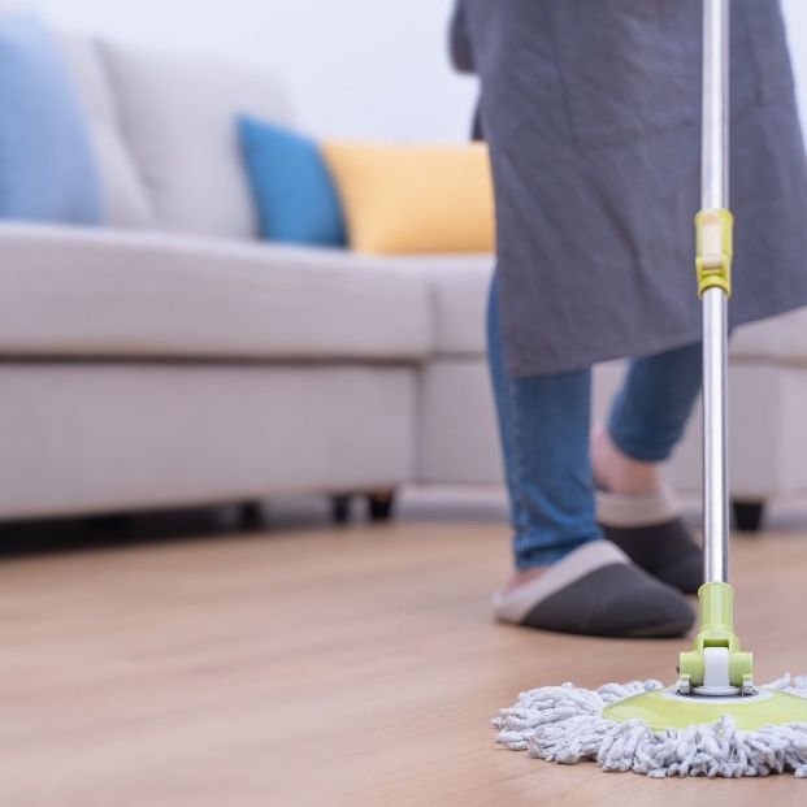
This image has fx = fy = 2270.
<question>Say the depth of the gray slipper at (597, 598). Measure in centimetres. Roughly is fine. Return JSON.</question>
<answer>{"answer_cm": 299}</answer>
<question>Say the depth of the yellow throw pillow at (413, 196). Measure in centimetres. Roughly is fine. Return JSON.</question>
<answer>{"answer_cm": 492}</answer>
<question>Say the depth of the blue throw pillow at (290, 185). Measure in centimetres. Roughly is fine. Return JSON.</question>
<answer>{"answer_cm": 493}</answer>
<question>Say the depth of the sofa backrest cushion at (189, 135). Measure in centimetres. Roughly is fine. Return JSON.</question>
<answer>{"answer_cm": 491}</answer>
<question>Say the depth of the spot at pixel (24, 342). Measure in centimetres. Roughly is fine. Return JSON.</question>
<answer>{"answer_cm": 361}</answer>
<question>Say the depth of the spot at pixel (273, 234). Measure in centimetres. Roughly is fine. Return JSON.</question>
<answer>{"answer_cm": 491}</answer>
